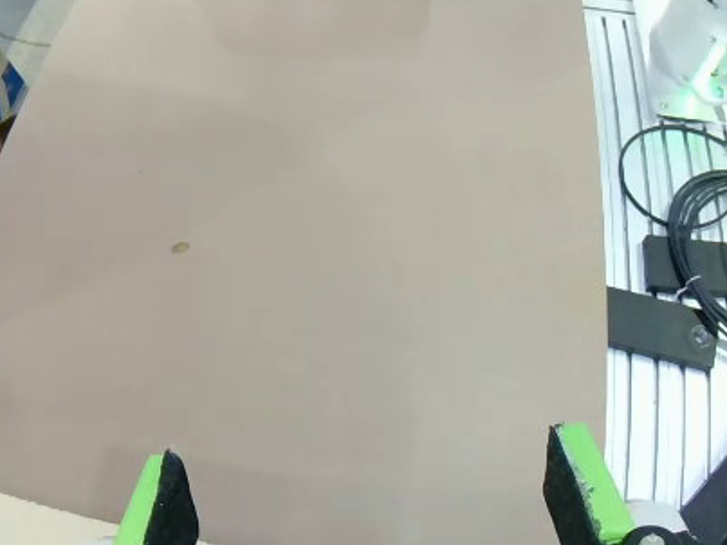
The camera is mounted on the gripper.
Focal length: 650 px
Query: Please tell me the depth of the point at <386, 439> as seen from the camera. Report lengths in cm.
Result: 46.9 cm
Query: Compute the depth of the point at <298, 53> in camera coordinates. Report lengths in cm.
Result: 63.2 cm
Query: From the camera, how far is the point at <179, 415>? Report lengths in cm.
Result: 48.6 cm
